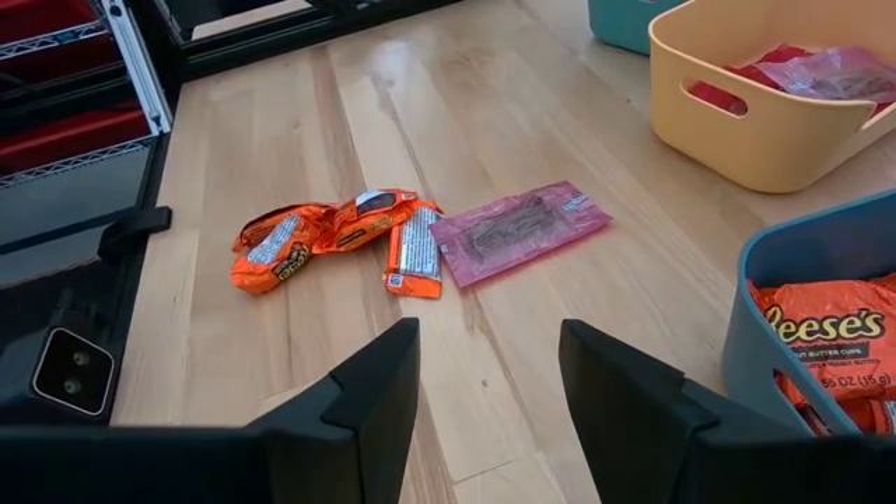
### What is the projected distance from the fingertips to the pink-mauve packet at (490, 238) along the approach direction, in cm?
around 19.9 cm

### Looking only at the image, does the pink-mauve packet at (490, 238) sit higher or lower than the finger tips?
higher

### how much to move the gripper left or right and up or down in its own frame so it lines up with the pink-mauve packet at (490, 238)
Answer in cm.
right 1.7 cm, down 4.3 cm

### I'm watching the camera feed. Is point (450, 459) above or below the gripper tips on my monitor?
below

